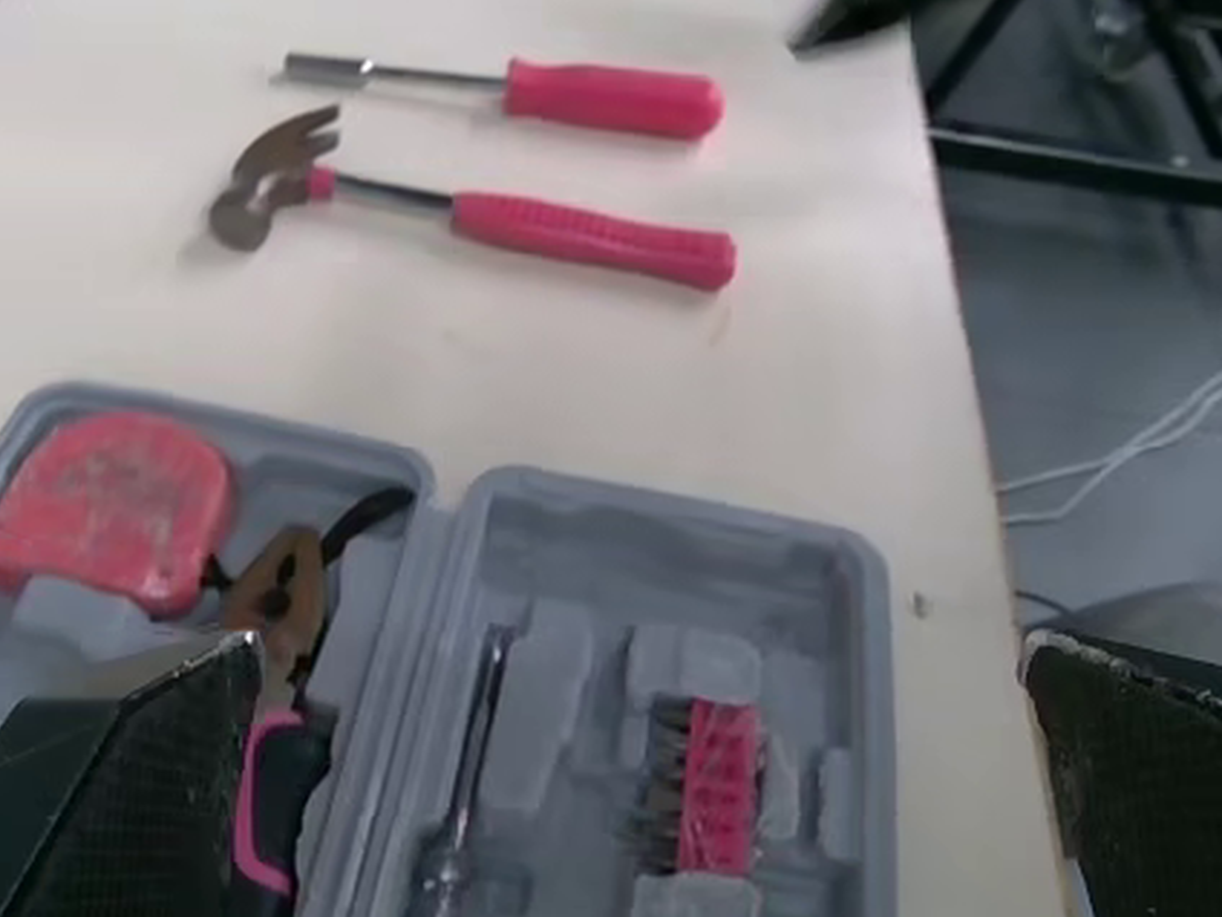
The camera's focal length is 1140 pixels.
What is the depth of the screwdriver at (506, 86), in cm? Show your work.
Physical size: about 17.4 cm
Endpoints: (287, 62), (722, 111)
Size in the image = sqrt((722 - 287)^2 + (111 - 62)^2) = 438 px
Depth = focal length * physical size / size in the image = 1140 * 17.4 / 438 = 45.3 cm
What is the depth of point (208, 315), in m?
0.366
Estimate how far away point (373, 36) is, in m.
0.473
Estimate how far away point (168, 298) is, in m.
0.368
